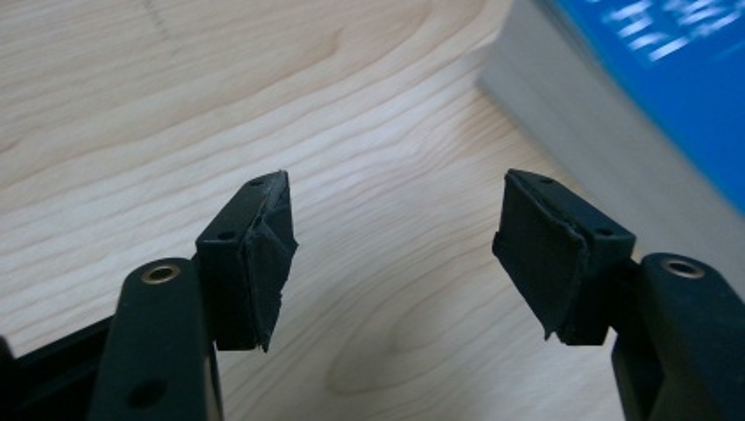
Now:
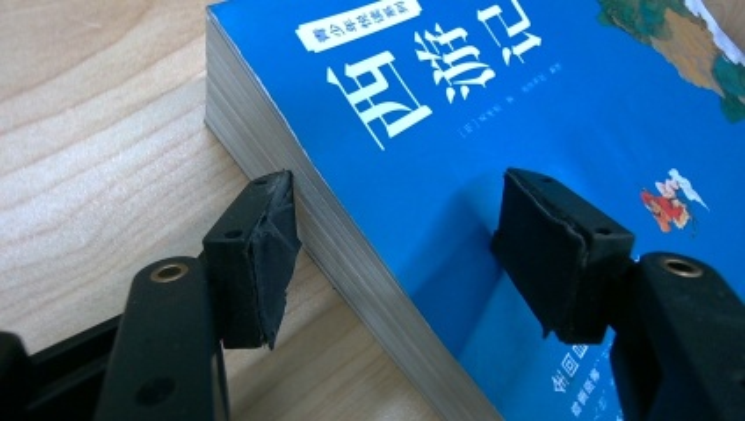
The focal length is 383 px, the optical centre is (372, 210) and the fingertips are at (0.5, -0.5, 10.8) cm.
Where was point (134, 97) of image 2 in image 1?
[428, 66]
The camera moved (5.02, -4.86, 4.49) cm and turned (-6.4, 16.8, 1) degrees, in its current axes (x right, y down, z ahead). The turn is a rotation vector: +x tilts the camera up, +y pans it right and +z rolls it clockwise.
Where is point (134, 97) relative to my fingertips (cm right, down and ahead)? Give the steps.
Match in image 1: (428, 66)
Lens distortion: small
With the camera's turn undone = (428, 66) rotated by (6.4, -16.8, -1) degrees = (312, 14)
Parallax in x = 312 − 134 = 178 px
Pixels from centre = 312 − 372 = -60 px
Depth = (focal length × move right − pixels from centre × move ahead) / parallax = (383 × 5.02 − (-60) × 4.49) / 178 = (1922.66 − (-269.4)) / 178 = 2192.06 / 178 = 12.3 cm
Right of the camera = (x − centre x) × depth / focal length = (134 − 372) × 12.3 / 383 = -7.6 cm
Down from the camera = (y − centre y) × depth / focal length = (97 − 210) × 12.3 / 383 = -3.6 cm
From the fingertips = (right, down, depth) − fingertips = (-7.6, -3.6, 12.3) − (0.5, -0.5, 10.8) = (-8.1, -3.1, 1.5) cm
Between the fingers? no
